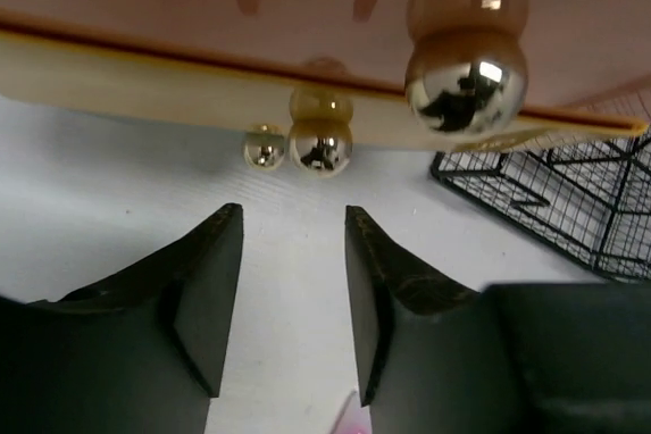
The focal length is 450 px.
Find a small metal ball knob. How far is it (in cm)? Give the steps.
Location: (320, 143)
Edges: (289, 148), (351, 148)
Apparent size = 351 − 289 = 62 px
Actual size ≈ 2.1 cm
Distance = focal length × actual size ÷ apparent size = 450 × 2.1 ÷ 62 = 15.2 cm
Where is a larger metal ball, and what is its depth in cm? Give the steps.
Location: (467, 76)
Edges: (406, 90), (526, 83)
Apparent size = √((526 − 406)² + (90 − 83)²) = 120 px
Actual size ≈ 2.2 cm
Distance = focal length × actual size ÷ apparent size = 450 × 2.2 ÷ 120 = 8.3 cm
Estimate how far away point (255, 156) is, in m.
0.22
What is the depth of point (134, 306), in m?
0.07
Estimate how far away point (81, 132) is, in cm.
25.2
